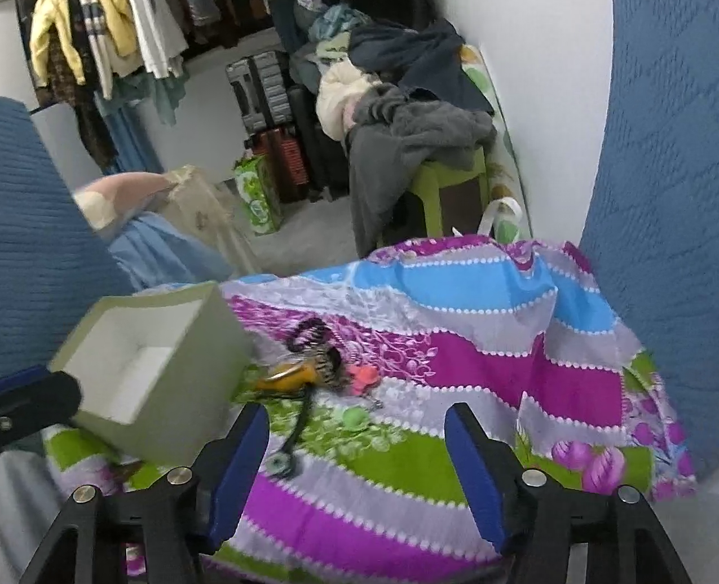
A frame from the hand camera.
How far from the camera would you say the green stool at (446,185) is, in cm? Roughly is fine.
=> ~75 cm
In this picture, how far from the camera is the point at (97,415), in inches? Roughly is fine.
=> ~9 in
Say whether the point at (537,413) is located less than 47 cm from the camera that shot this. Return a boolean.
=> true
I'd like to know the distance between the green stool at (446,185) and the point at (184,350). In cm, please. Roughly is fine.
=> ~65 cm
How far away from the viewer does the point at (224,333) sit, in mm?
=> ~348 mm
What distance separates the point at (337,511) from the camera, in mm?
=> ~235 mm
